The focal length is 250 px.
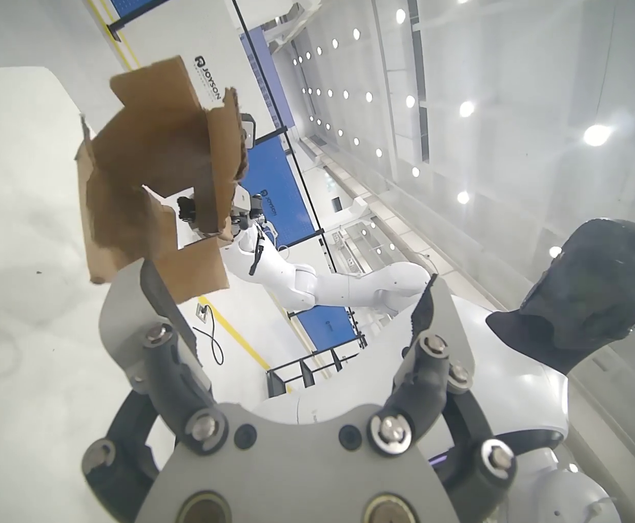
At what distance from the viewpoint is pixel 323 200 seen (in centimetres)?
656.4

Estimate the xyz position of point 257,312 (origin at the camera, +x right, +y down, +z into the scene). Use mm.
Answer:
(-740, 625, 2958)

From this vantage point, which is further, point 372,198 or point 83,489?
point 372,198

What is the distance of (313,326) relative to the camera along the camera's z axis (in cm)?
400.3

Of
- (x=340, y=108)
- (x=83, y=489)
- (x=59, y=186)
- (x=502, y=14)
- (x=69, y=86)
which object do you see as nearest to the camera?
(x=83, y=489)

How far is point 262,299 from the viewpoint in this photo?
3.375m

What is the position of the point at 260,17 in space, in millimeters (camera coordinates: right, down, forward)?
(-904, -3927, 3691)

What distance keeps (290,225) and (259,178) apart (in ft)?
2.409

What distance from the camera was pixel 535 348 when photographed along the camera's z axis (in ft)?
1.318

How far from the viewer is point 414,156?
5092mm

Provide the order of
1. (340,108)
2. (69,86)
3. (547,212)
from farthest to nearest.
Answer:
(340,108), (547,212), (69,86)

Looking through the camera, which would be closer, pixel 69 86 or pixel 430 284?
pixel 430 284

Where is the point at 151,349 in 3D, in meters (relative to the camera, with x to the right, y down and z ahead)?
(-0.048, 0.026, 0.067)

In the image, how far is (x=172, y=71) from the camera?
106 mm

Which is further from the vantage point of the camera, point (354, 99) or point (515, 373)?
point (354, 99)

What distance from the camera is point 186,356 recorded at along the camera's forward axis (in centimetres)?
7.3

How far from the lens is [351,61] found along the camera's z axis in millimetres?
5396

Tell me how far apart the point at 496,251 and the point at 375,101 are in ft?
12.811

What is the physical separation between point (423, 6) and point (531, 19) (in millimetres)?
1726

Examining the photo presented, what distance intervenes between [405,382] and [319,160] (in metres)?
7.455

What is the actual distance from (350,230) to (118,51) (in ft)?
17.799

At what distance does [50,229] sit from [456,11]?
16.120 feet

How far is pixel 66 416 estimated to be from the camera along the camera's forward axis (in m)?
0.251
